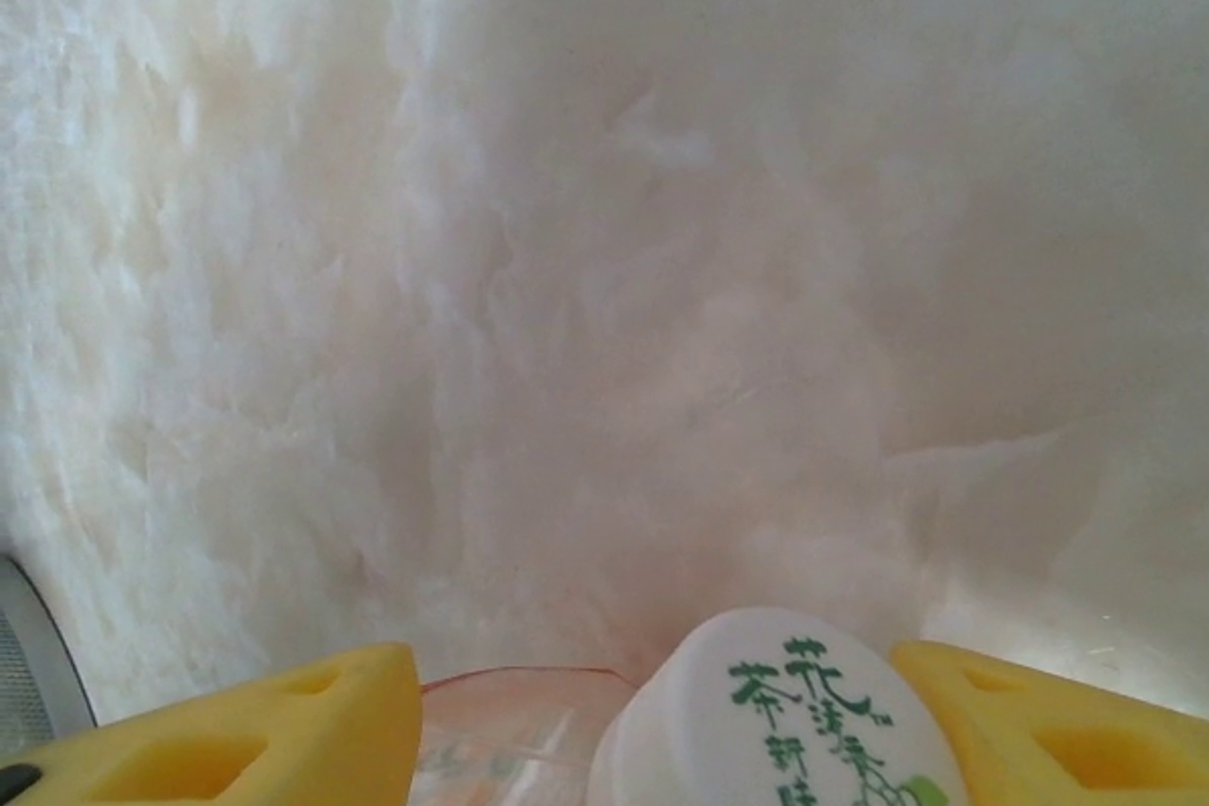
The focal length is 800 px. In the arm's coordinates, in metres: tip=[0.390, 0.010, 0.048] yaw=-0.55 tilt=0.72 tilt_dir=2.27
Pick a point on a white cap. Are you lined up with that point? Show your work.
White cap: pixel (775, 742)
Where the gripper would land if lowered vertically: (808, 567)
Error right in the image ≈ 0.021 m, ignoring height (the point only appears left of the landing spot because of the viewpoint)
Error up in the image ≈ 0.007 m, ignoring height (the point only appears below the landing spot because of the viewpoint)
Image right, in the arm's axes = (cos(yaw), sin(yaw)) = (cos(-0.55), sin(-0.55)) = (0.853, -0.523)
Image up, in the arm's axes = (-sin(yaw), cos(yaw)) = (0.523, 0.853)
Move = error right × image right + error up × image up = 0.021 × (0.853, -0.523) + 0.007 × (0.523, 0.853) = (0.022, -0.005) m
Goal = tip + move = (0.390, 0.010) + (0.022, -0.005) = (0.412, 0.005) m
Length of the move = √(0.022² + (-0.005)²) = 0.023 m
Lined up (within 0.02 m)? 0.023 ≥ 0.02, so no
